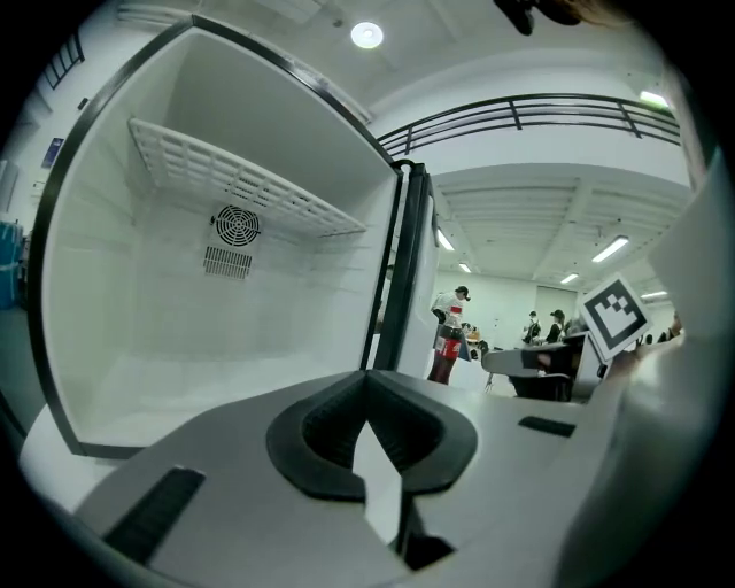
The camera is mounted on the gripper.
(1) How far from the camera would you say the spot at (363, 392) is, in mm? Format: JSON
Solution: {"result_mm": 96}
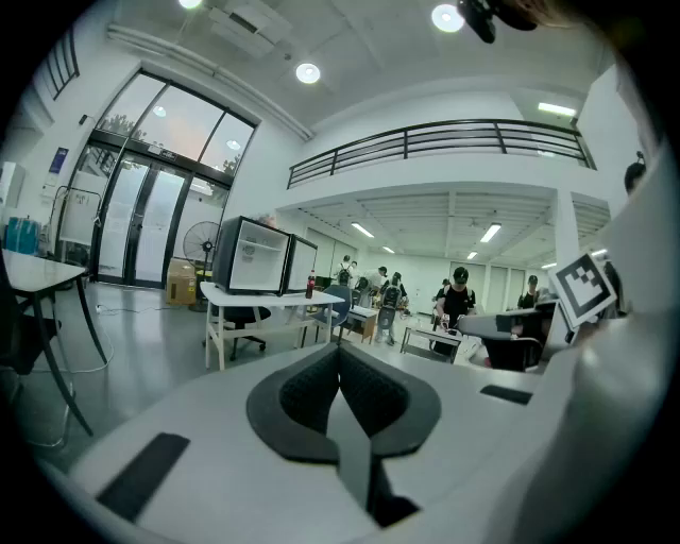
(2) How far from the camera would you say the spot at (307, 403) is, in mm? Format: JSON
Solution: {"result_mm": 70}
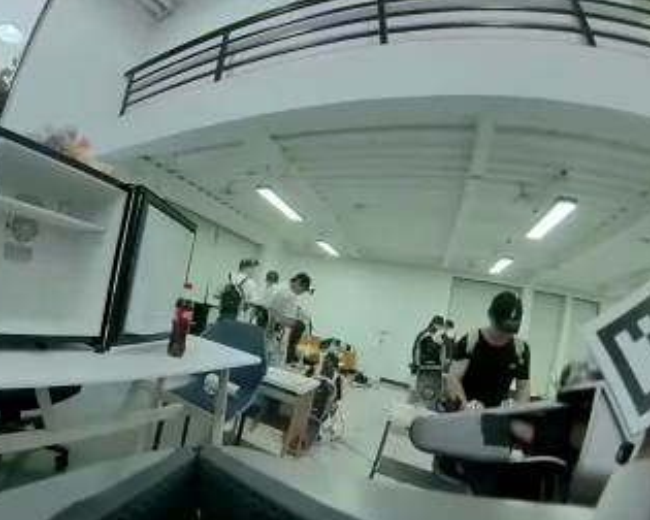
(3) How far from the camera would you say the spot at (135, 83) is, in mm? Format: JSON
Solution: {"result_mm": 3198}
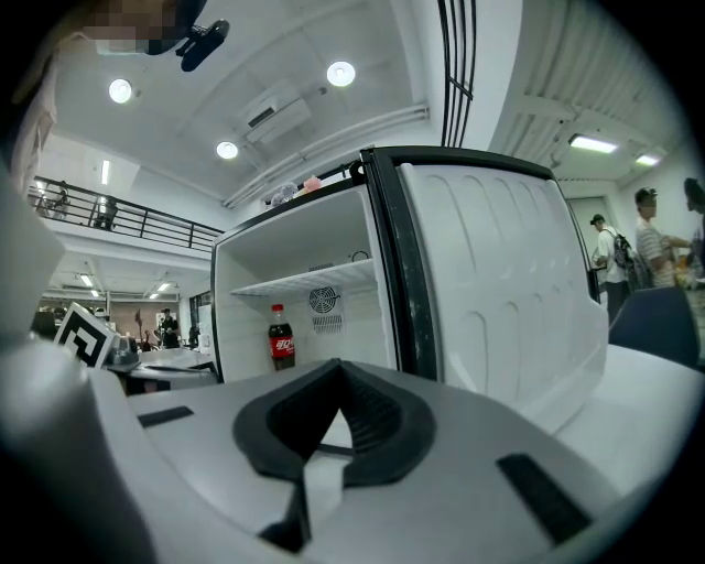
(4) How far from the camera would you say the spot at (262, 314) is, in mm? Format: JSON
Solution: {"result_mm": 462}
